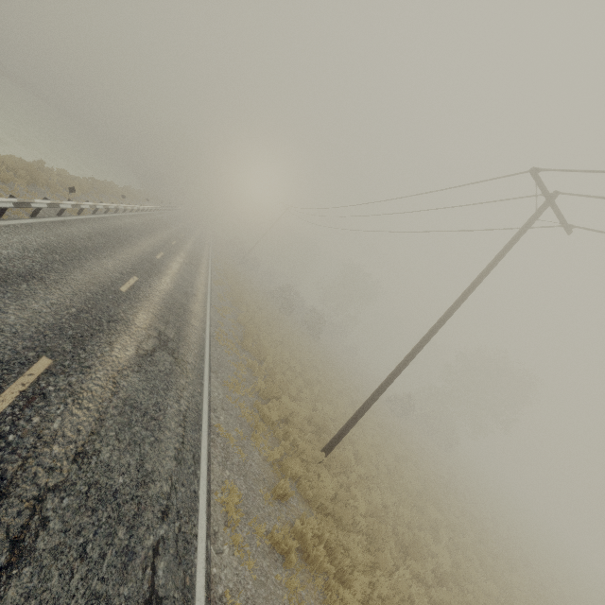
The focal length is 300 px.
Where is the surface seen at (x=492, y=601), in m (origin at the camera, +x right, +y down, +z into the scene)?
(6.71, 10.59, 10.70)

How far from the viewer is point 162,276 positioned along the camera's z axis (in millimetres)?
15117

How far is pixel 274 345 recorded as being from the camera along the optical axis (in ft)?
66.6

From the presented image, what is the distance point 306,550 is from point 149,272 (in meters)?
12.6

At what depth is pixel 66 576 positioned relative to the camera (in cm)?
343

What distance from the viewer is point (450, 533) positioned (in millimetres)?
13609

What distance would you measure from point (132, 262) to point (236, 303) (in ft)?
29.3

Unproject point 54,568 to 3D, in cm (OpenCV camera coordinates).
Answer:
(-279, 299, 340)

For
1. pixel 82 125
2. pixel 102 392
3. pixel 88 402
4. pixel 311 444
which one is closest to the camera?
pixel 88 402

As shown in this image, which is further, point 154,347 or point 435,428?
point 435,428

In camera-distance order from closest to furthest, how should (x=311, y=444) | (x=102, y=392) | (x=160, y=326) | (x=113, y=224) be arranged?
(x=102, y=392)
(x=160, y=326)
(x=311, y=444)
(x=113, y=224)

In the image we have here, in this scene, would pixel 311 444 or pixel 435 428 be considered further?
pixel 435 428

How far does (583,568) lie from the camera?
33531mm

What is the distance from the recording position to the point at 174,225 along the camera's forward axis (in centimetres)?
3406

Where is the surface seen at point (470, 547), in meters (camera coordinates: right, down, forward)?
(7.48, 10.94, 13.49)

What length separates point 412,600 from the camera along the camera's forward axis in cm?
793

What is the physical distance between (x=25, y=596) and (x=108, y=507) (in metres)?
1.28

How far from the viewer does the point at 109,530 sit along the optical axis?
412cm

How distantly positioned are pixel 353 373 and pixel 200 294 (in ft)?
73.2

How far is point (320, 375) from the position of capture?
21688 millimetres

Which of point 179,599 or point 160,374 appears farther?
point 160,374
